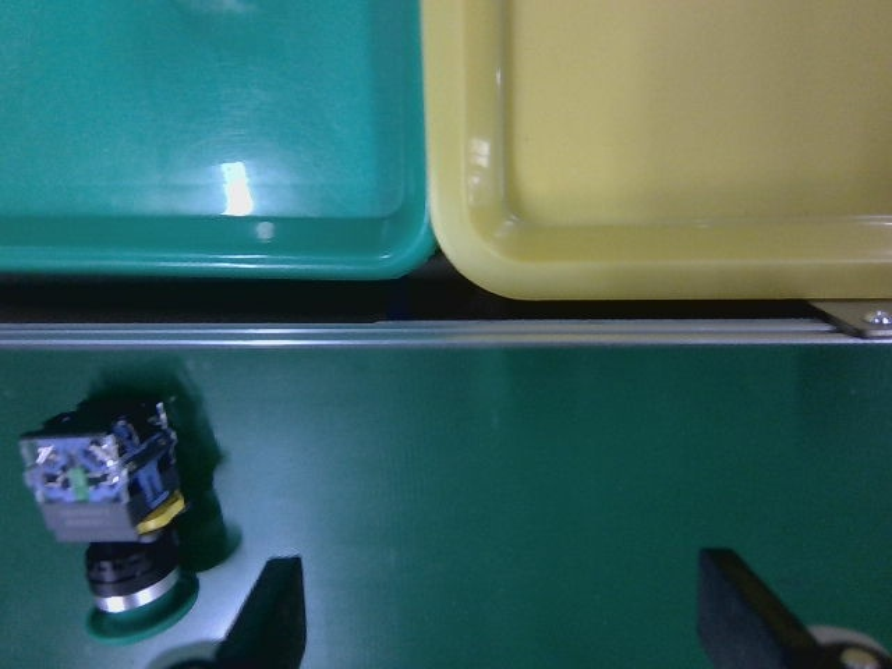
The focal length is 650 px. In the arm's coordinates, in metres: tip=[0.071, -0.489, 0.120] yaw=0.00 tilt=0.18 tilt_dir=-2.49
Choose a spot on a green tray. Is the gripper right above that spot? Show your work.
Green tray: pixel (190, 138)
Spot straight below the gripper: (509, 474)
Gap right in the picture: about -0.134 m
Gap up in the picture: about 0.114 m
Picture right, in the arm's axes = (cos(yaw), sin(yaw)) = (cos(0.00), sin(0.00)) = (1.000, 0.000)
Picture up, in the arm's axes = (-sin(yaw), cos(yaw)) = (0.000, 1.000)
Move = gap right * picture right + gap up * picture up = -0.134 * (1.000, 0.000) + 0.114 * (0.000, 1.000) = (-0.134, 0.114) m
Goal = tip + move = (0.071, -0.489) + (-0.134, 0.114) = (-0.063, -0.375) m
Distance to move = sqrt((-0.134)^2 + 0.114^2) = 0.176 m
Lined up (within 0.02 m)? 0.176 >= 0.02, so no
